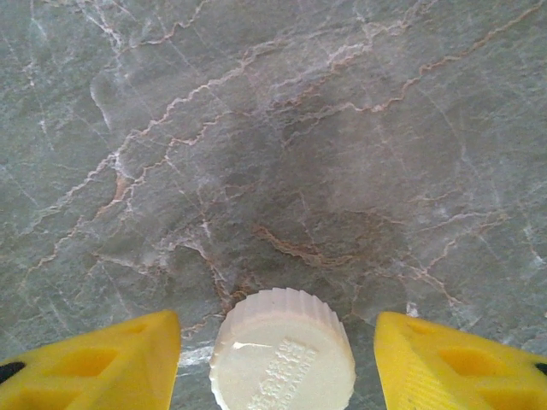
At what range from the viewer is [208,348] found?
10.8 centimetres

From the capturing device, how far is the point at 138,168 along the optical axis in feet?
0.319

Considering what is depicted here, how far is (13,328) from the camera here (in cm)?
10.9

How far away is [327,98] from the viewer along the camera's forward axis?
0.092 meters

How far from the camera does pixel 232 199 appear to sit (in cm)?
9.8

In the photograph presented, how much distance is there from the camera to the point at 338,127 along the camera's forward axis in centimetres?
9.4

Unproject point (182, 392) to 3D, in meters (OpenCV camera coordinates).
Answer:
(-0.032, 0.064, 0.112)

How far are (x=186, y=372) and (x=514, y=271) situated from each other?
10.9cm

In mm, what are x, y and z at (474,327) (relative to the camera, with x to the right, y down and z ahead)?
(62, 40, 104)

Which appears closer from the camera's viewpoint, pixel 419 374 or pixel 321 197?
pixel 419 374

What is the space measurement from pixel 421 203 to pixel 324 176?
0.030 m

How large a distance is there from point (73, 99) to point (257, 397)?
3.91 inches

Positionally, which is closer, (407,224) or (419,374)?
(419,374)

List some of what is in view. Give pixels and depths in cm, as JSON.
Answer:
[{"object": "cap", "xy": [282, 342], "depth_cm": 9.1}]

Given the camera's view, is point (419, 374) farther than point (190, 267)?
No

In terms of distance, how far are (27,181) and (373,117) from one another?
10.3 centimetres

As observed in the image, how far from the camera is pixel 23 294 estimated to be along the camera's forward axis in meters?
0.106

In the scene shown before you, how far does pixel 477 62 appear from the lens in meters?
0.089
